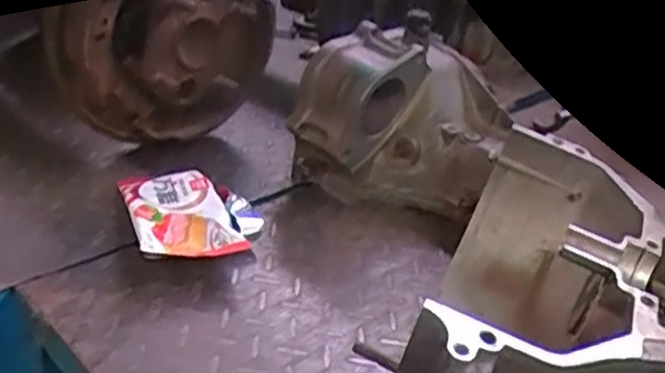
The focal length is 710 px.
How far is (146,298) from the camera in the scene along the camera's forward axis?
0.564 metres

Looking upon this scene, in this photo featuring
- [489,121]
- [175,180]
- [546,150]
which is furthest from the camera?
[489,121]

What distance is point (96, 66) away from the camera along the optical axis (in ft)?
2.142

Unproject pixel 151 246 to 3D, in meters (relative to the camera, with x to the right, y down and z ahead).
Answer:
(-0.148, 0.049, 0.583)

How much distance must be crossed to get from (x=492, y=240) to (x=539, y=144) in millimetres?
93

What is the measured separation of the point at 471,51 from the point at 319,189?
1.609 feet

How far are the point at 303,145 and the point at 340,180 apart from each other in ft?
0.180

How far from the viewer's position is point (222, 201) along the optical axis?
2.243ft

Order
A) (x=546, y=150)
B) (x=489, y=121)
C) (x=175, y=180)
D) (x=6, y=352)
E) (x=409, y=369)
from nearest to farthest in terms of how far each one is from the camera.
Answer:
(x=409, y=369) < (x=6, y=352) < (x=546, y=150) < (x=175, y=180) < (x=489, y=121)

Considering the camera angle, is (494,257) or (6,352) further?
(494,257)

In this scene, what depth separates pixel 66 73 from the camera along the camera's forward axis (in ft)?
2.158

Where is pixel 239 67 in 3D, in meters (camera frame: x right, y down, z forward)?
(-0.103, -0.132, 0.793)

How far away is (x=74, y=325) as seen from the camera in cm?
53.1

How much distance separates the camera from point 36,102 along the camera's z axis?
0.765m

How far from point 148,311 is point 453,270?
0.848ft

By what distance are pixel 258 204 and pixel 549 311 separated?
29.3 centimetres

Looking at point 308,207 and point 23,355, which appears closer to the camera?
point 23,355

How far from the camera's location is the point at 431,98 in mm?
742

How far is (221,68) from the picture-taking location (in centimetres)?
77.3

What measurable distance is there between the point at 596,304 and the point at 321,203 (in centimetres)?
29.8

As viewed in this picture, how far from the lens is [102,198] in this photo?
0.669 m

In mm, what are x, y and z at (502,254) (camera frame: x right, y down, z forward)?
(150, 60, 627)

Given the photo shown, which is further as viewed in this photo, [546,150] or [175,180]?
[175,180]
